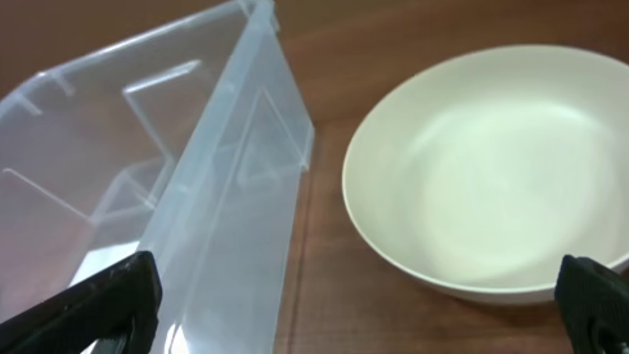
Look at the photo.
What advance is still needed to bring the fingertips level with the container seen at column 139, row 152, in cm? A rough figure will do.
About 33 cm along the axis.
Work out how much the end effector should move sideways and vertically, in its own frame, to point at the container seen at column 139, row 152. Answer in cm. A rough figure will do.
You'd move 26 cm left and 15 cm down.
